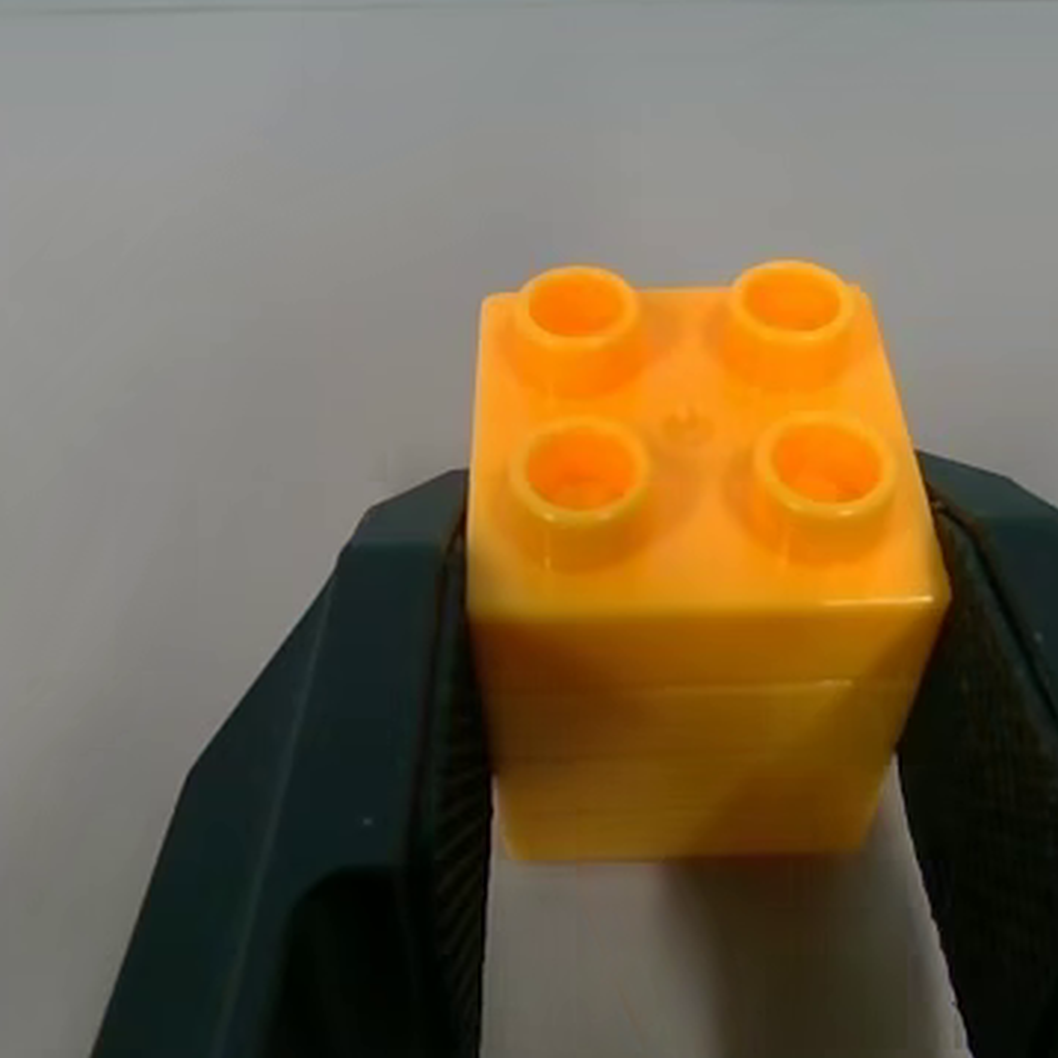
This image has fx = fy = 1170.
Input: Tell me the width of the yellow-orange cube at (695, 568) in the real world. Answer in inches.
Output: 1.2 inches
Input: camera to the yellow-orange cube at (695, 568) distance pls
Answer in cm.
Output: 7.6 centimeters
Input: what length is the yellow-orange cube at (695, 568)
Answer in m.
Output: 0.045 meters
